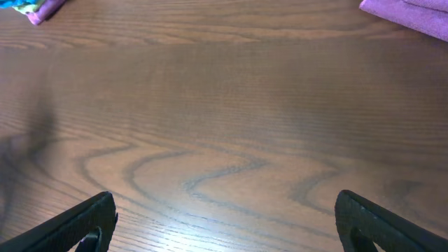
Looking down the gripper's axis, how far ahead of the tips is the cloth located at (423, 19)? 0.222 m from the fingertips.
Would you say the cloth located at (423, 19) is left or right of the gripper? Right, no doubt.
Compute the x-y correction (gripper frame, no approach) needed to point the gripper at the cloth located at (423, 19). It's 0.235 m to the right and 0.074 m up.
